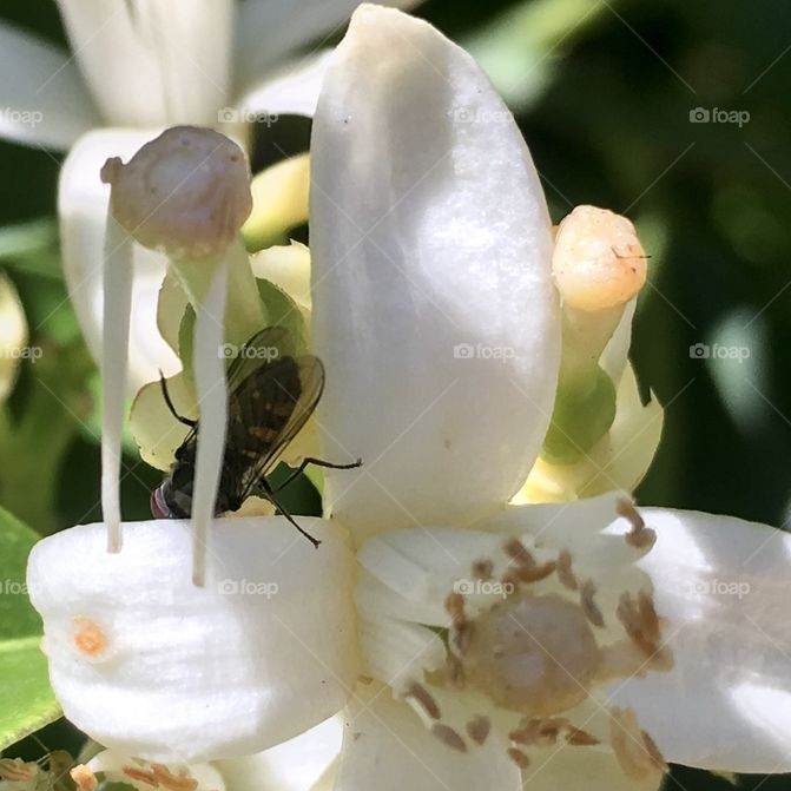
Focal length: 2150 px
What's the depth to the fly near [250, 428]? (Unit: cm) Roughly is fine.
About 7 cm.
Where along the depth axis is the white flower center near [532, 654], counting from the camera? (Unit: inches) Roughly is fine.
About 3 in.
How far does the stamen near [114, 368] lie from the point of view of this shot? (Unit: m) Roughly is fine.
About 0.06 m.
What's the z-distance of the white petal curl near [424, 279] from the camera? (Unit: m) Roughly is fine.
About 0.07 m.
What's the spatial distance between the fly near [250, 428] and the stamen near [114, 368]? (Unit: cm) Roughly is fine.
About 1 cm.
